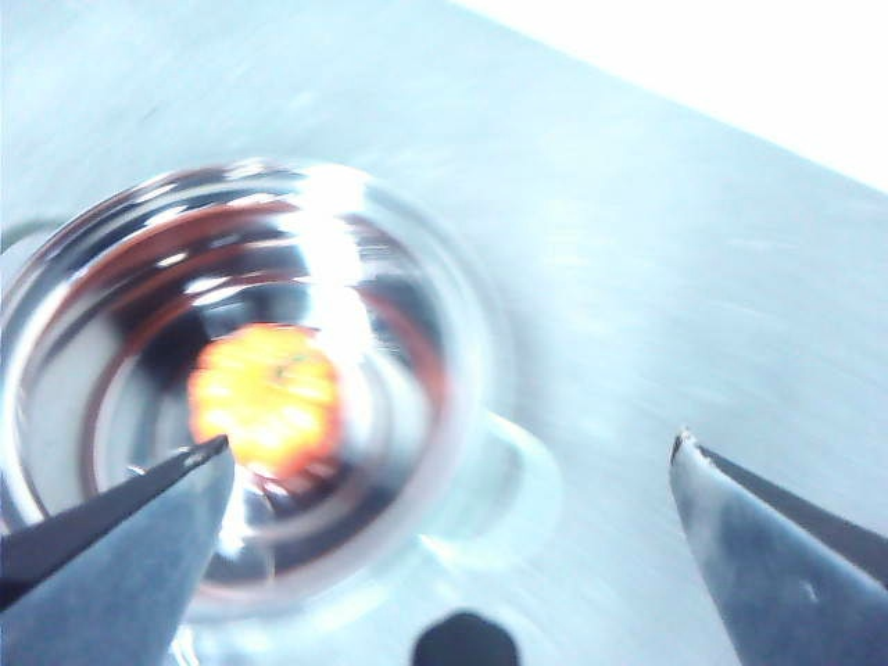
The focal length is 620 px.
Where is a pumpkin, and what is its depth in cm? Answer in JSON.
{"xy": [264, 382], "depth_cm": 30.8}
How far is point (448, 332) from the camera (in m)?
0.331
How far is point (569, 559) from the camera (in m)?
0.396
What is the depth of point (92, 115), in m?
0.496
